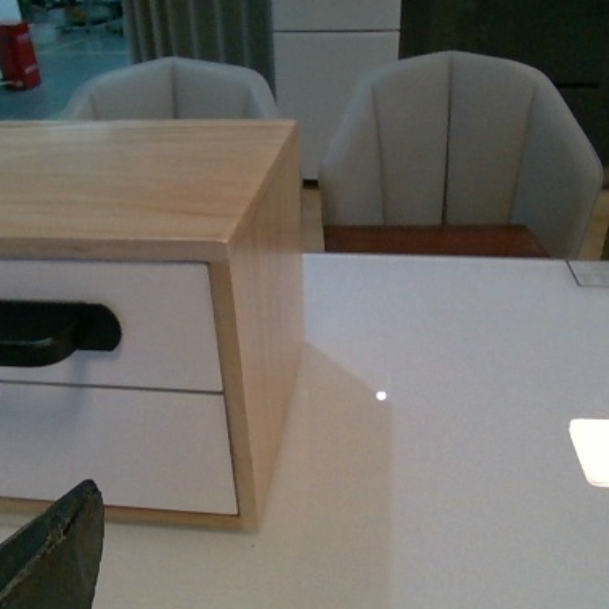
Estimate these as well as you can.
Input: Should the jaws be shifted right to match up with the drawer at (155, 449)?
A. Yes
B. No
Output: B
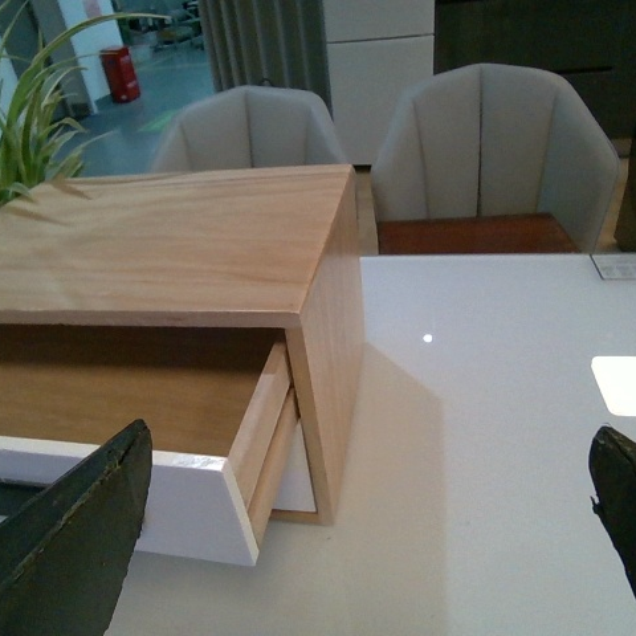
Input: Should the jaws be shifted right to match up with the drawer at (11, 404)?
A. No
B. Yes
Output: A
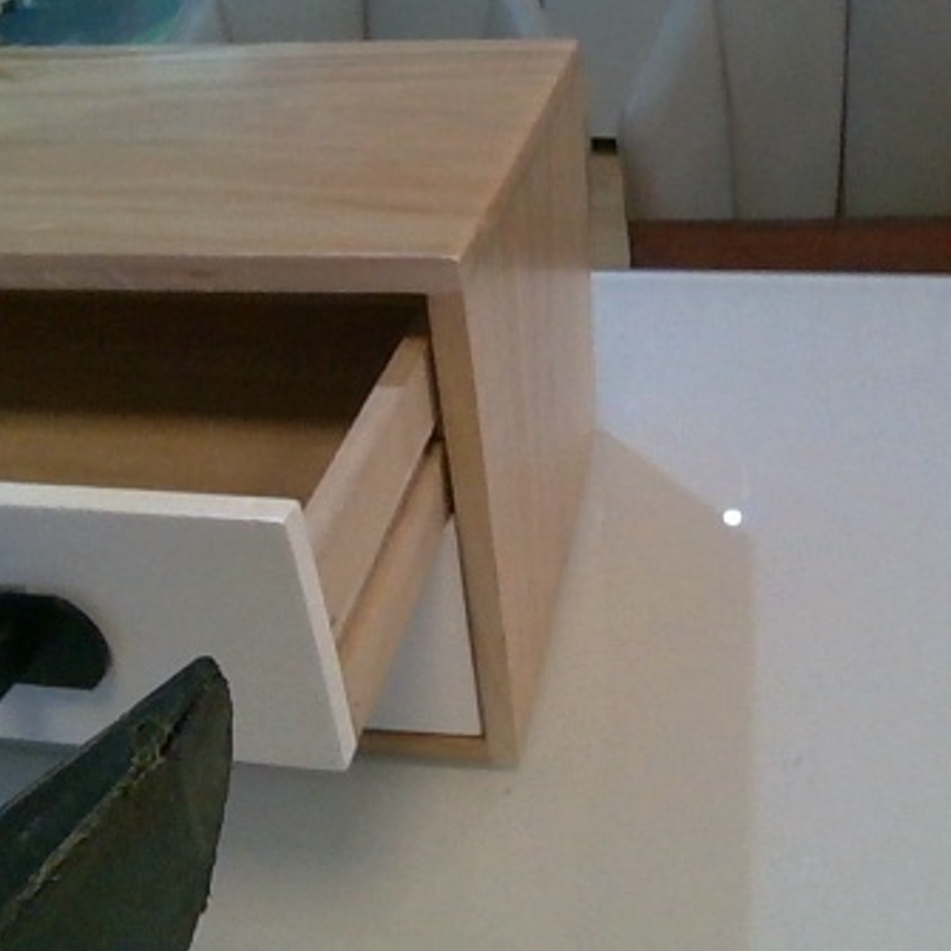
Input: Should the jaws be shifted right to match up with the drawer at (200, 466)?
A. Yes
B. No
Output: B
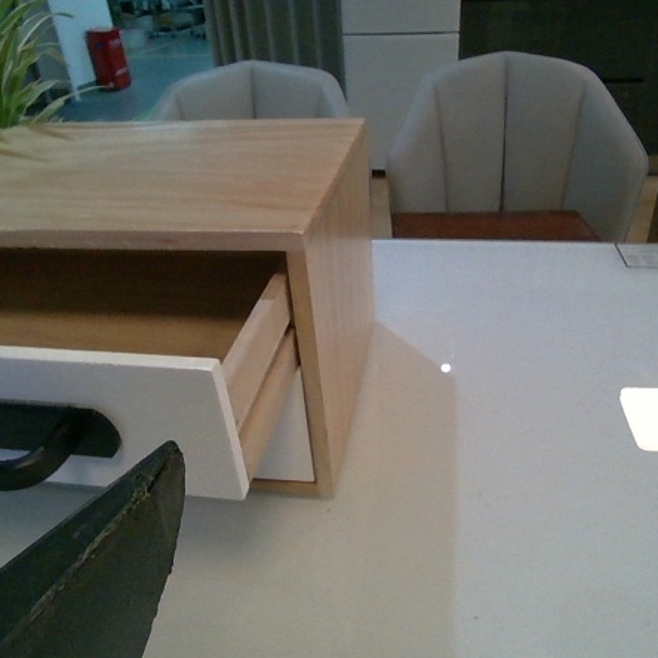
Input: Should the jaws be shifted right to match up with the drawer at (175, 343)?
A. No
B. Yes
Output: A
